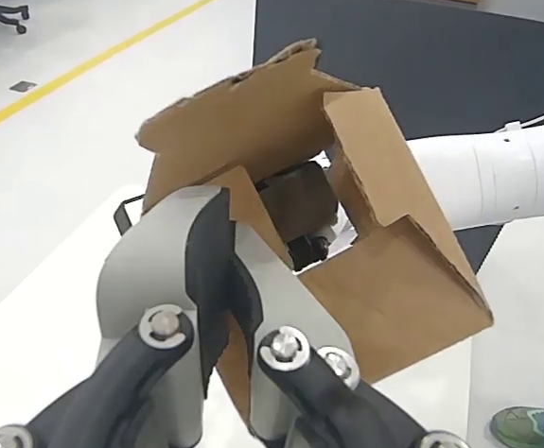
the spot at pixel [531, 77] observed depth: 100.0 centimetres.
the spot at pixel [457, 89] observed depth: 106.2 centimetres.
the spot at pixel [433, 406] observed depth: 52.8 centimetres.
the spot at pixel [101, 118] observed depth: 227.4 centimetres.
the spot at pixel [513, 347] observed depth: 145.6 centimetres.
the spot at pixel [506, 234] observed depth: 186.3 centimetres.
